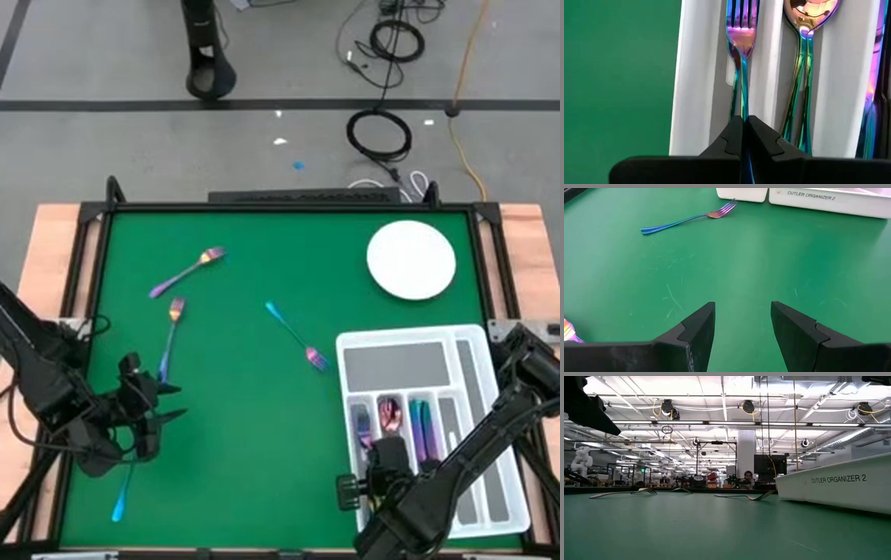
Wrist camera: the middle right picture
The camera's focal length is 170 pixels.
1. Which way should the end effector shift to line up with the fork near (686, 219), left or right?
Left.
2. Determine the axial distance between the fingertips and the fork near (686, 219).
10.7 in.
